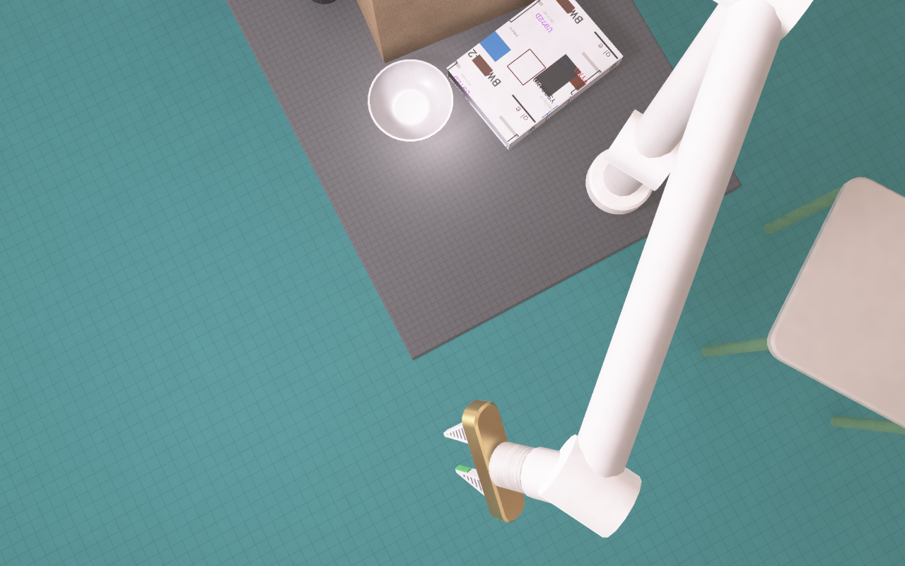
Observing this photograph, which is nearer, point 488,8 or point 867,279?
point 488,8

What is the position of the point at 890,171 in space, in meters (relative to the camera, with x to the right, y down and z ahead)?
(1.206, -0.307, 2.130)

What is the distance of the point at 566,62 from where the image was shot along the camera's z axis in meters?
1.173

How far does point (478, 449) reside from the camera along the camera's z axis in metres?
0.884

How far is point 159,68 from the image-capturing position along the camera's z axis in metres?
2.161

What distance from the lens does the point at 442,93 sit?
46.46 inches

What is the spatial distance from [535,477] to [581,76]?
630mm

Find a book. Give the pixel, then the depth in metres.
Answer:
(533, 67), 1.172 metres

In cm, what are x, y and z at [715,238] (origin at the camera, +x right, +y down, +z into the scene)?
(71.6, -12.0, 210.3)

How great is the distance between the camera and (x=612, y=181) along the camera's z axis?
43.37 inches

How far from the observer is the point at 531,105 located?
1.164 meters

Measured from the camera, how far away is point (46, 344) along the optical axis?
2058 millimetres

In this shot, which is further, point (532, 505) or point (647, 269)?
point (532, 505)

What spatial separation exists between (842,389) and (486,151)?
95.6cm

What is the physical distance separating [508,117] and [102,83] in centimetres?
148.3

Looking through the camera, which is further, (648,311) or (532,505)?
(532,505)

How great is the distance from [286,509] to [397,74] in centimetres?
127.1

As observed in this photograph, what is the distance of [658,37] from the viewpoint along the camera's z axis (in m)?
2.179
